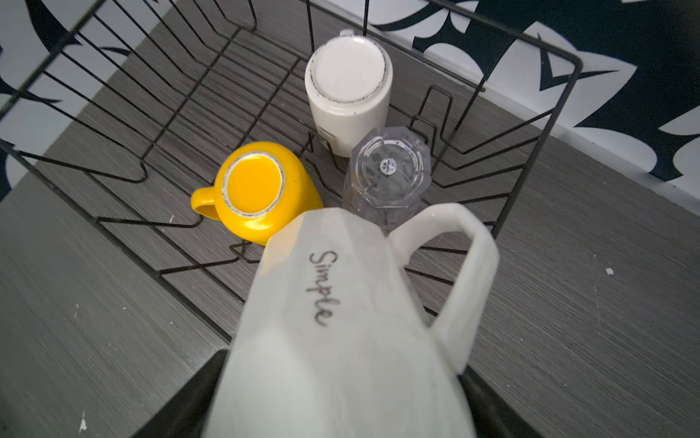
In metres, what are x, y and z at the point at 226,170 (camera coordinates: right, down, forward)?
(-0.087, -0.037, 0.194)

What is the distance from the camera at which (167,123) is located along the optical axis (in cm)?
34.7

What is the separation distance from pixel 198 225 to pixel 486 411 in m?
0.335

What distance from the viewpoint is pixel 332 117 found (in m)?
0.222

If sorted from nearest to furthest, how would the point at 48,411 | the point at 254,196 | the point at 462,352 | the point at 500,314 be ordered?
the point at 462,352, the point at 254,196, the point at 500,314, the point at 48,411

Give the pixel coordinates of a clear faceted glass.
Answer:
(386, 178)

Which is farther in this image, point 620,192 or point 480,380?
point 620,192

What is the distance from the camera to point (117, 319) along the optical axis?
308mm

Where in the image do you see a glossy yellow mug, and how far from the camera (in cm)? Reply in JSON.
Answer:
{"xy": [257, 189], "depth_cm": 18.6}

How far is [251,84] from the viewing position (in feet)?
1.167

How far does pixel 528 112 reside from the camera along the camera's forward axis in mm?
331

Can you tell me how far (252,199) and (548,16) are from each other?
35.7 cm

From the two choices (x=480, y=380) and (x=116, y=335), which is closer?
(x=480, y=380)

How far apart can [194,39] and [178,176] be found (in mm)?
217

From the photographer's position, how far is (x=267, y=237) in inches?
7.46

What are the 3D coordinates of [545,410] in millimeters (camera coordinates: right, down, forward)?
(213, 180, 249)

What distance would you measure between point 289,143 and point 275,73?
0.110 meters

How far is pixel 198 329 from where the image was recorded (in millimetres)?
295

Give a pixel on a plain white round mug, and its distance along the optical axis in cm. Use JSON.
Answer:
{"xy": [347, 95], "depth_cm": 21.2}

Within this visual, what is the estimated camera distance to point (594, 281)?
27.2 centimetres
